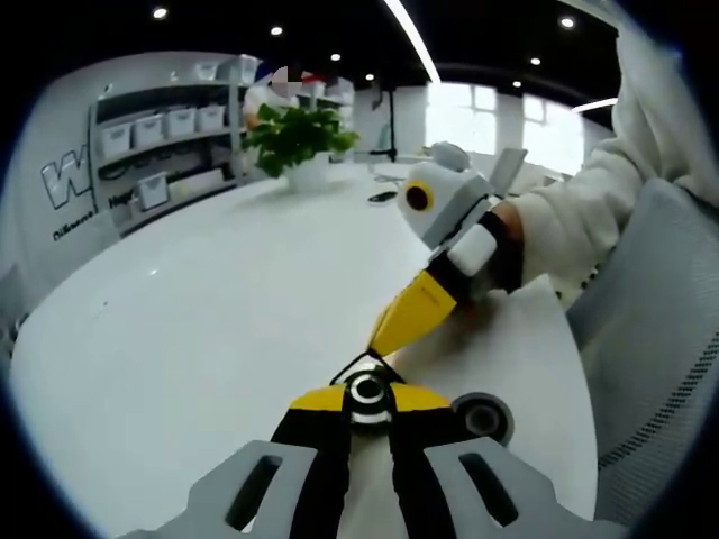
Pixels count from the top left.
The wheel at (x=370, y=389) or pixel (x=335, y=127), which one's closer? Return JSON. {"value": "wheel at (x=370, y=389)"}
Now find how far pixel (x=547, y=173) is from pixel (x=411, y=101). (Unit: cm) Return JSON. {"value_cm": 344.8}
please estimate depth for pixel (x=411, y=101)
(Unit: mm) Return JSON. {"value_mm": 4213}
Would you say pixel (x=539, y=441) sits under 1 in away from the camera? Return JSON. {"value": false}
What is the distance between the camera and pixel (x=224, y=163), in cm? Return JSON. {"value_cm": 225.0}
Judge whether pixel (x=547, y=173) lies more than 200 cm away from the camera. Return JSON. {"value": true}
